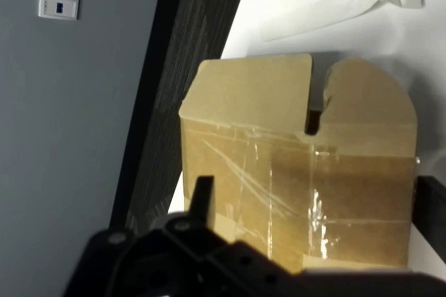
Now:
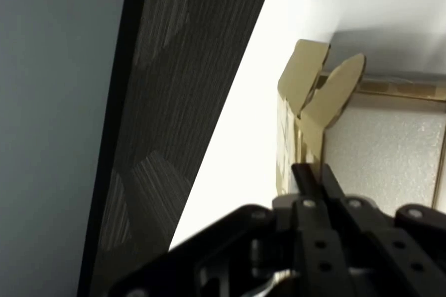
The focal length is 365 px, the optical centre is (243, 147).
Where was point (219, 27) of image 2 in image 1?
hidden
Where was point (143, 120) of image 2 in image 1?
[160, 164]
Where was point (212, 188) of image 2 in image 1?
hidden
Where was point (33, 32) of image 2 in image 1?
[56, 75]
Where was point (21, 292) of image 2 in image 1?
out of view
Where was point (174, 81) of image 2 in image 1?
hidden
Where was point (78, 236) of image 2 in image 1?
hidden
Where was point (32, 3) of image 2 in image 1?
[56, 48]
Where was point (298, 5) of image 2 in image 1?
hidden
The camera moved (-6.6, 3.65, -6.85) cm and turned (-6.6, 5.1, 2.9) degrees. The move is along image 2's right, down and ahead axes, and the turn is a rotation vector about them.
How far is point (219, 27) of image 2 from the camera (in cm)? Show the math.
Same point in image 1: hidden, so can't triangulate
Depth by eye ≈ 133.0 cm
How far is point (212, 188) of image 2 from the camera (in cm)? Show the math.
Same point in image 1: hidden, so can't triangulate
Depth by eye ≈ 43.3 cm
